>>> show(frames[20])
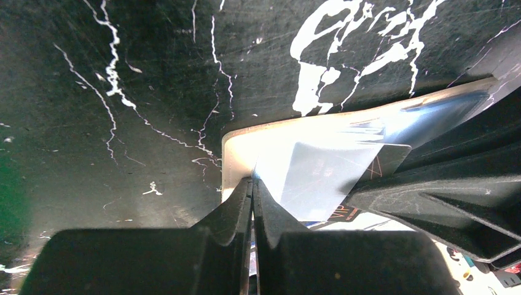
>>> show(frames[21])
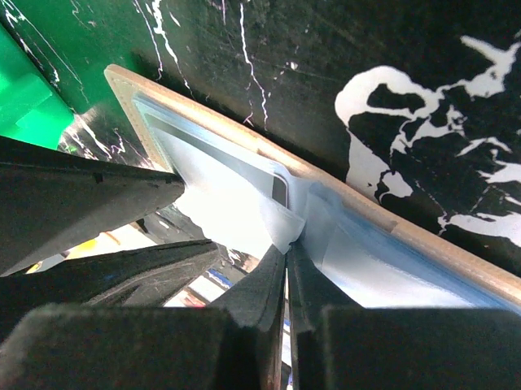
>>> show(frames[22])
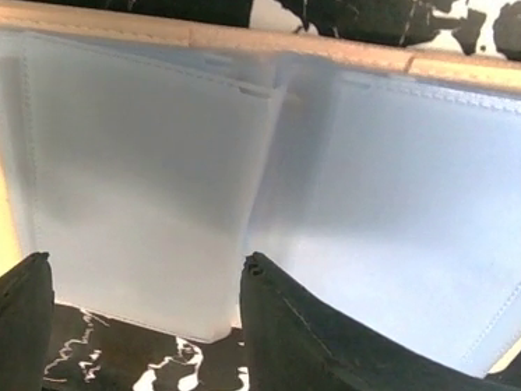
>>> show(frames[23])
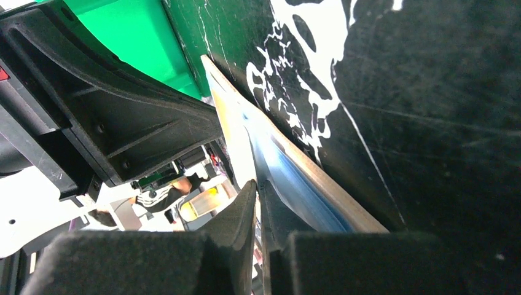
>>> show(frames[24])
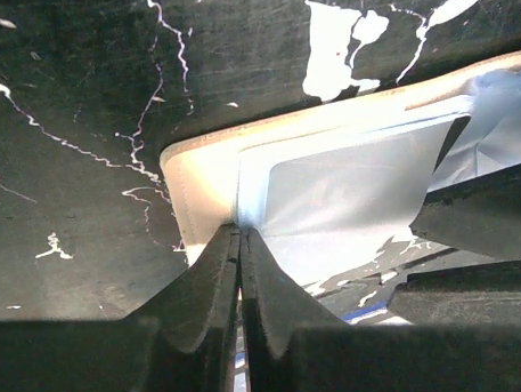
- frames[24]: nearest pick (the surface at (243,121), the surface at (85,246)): surface at (243,121)
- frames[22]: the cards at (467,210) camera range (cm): 15
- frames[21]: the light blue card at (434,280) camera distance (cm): 9
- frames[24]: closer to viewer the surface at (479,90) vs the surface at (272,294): surface at (272,294)
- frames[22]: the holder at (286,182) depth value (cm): 15
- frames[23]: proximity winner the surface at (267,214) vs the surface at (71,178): surface at (267,214)
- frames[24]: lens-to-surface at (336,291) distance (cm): 28
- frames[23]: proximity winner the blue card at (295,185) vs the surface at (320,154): surface at (320,154)
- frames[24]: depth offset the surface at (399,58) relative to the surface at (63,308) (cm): -5
